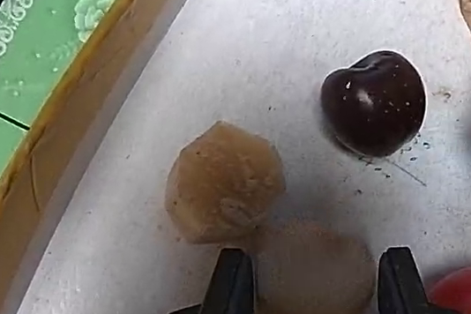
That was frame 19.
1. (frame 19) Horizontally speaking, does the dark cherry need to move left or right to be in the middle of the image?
left
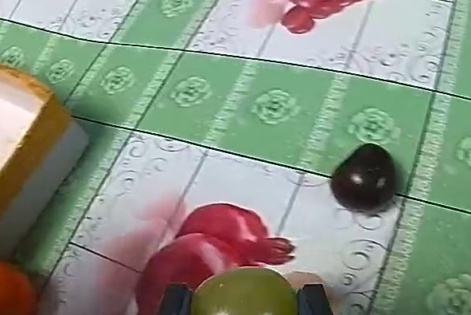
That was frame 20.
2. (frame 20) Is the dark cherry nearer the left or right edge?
right
